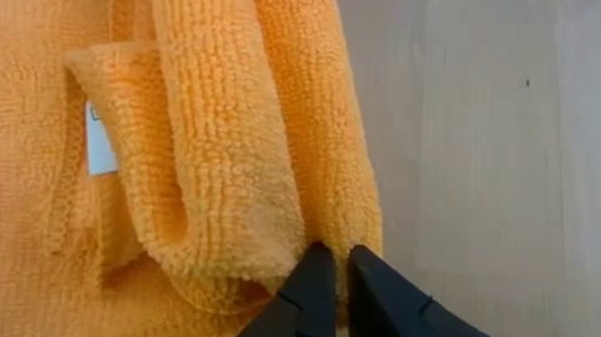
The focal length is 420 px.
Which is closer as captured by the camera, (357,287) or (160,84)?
(357,287)

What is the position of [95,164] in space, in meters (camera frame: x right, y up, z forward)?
(-0.053, 0.001, 0.108)

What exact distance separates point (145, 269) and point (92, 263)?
0.042 feet

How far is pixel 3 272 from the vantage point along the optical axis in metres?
0.101

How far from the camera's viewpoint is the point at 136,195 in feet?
0.324

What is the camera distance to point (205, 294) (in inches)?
3.83

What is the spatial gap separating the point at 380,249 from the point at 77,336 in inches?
3.11

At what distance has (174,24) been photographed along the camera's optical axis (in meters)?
0.101

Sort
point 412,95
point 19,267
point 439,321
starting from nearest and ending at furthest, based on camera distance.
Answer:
point 439,321, point 19,267, point 412,95

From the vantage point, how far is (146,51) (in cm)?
10.9

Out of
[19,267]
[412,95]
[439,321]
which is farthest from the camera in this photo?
[412,95]

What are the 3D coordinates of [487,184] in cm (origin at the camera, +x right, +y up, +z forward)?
(5.7, -0.5, 12.4)

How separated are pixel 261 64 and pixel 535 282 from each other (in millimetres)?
98

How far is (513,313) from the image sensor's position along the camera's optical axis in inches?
4.47

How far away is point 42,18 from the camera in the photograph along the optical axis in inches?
4.80

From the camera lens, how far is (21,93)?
113 millimetres

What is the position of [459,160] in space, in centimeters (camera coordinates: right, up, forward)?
(4.8, 0.2, 12.5)

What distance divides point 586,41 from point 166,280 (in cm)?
15.6

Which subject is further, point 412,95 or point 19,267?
point 412,95

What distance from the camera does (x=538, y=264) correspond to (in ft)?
0.388

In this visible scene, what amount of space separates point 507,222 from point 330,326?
0.082 m

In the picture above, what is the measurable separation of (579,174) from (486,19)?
0.059 meters

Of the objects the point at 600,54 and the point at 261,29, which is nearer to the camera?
the point at 261,29
